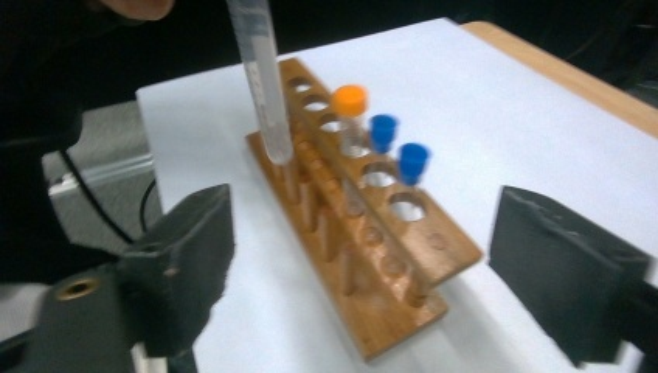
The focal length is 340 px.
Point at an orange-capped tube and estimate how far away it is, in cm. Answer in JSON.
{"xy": [349, 101], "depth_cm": 20.2}
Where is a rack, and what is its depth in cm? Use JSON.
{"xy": [388, 263], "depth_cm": 25.2}
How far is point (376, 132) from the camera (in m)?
0.19
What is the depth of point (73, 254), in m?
0.35
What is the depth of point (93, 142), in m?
1.33
